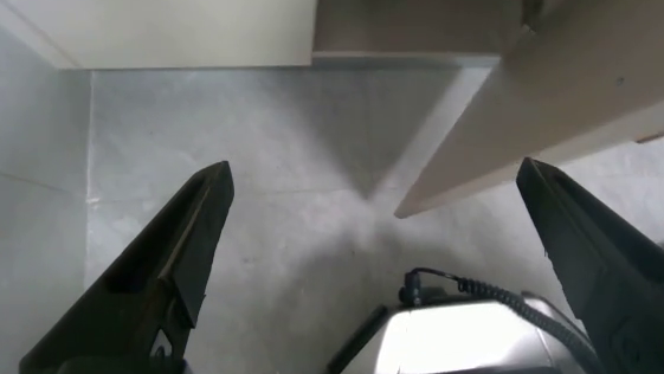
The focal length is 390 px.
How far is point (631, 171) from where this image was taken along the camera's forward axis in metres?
0.871

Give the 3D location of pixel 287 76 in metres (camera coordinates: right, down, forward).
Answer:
(-0.094, -0.233, 0.815)

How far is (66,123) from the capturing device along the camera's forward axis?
2.213 feet

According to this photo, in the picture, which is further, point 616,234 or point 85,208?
point 85,208

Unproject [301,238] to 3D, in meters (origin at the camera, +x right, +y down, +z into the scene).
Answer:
(-0.060, 0.101, 0.767)

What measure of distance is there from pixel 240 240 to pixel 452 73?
0.583 m

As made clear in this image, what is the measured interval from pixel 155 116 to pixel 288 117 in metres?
0.258

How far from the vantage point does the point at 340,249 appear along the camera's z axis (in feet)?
2.528

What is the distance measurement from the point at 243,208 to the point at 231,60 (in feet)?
0.909

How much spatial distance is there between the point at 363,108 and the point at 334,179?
0.545 feet

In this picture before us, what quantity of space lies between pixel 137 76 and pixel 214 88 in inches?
5.80

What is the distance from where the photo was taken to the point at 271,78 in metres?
0.811

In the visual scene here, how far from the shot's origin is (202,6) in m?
0.509

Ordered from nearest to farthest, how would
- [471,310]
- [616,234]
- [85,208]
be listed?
1. [616,234]
2. [471,310]
3. [85,208]

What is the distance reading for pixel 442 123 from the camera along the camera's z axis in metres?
0.837

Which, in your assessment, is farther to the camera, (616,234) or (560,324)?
(560,324)

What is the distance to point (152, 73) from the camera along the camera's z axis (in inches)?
30.71

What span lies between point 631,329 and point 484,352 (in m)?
0.510

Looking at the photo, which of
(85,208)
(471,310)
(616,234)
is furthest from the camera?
(85,208)

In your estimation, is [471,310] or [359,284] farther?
[359,284]

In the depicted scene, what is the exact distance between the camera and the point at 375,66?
82.8 centimetres

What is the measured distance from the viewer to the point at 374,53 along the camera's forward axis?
0.723 m

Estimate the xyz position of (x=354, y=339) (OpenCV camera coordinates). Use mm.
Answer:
(33, 224, 564)
